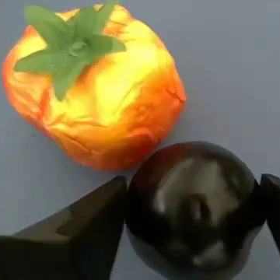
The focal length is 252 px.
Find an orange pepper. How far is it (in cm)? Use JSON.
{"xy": [93, 93], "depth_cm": 9.6}
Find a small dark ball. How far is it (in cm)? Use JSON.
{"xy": [192, 198], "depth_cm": 8.4}
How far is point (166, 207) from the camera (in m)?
0.085
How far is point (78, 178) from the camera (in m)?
0.148
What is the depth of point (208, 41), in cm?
16.8
